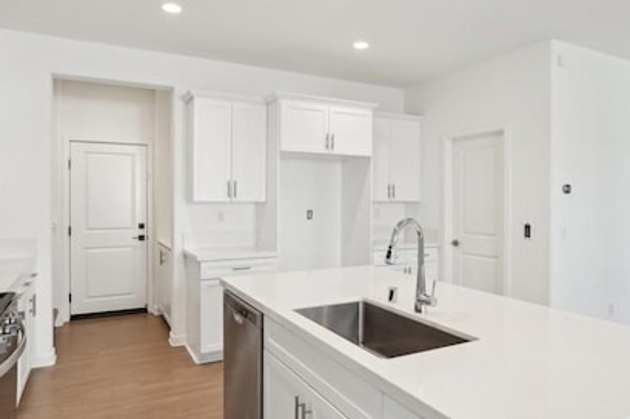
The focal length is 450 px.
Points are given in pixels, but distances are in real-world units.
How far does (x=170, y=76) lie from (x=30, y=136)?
1.27 m

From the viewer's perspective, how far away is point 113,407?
306 centimetres

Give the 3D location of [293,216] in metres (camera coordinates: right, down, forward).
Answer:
(-0.23, 0.07, 4.93)

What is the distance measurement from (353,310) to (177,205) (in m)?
2.61

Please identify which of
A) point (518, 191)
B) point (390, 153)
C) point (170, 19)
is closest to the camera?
point (170, 19)

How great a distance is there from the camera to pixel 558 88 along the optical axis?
12.2ft

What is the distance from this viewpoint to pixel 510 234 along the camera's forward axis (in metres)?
4.08

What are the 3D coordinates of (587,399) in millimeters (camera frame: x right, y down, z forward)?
(653, 453, 1062)

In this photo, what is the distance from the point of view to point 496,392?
43.6 inches

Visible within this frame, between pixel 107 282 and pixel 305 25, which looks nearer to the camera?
pixel 305 25

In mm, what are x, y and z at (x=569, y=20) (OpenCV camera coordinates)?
(1943, -1443, 3285)

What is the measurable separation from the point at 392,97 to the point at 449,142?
3.44ft

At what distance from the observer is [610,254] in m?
4.16

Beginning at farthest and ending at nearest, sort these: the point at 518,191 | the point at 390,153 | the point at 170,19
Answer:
the point at 390,153, the point at 518,191, the point at 170,19

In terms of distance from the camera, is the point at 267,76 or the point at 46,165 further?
the point at 267,76

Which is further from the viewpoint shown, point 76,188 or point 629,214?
point 76,188

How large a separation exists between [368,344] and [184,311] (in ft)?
8.63

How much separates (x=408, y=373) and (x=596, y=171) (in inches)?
148

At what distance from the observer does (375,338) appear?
6.90ft

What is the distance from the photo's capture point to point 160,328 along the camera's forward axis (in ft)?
16.0

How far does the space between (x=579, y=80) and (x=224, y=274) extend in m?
3.58

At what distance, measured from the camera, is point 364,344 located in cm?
218

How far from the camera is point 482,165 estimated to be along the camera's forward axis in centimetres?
448
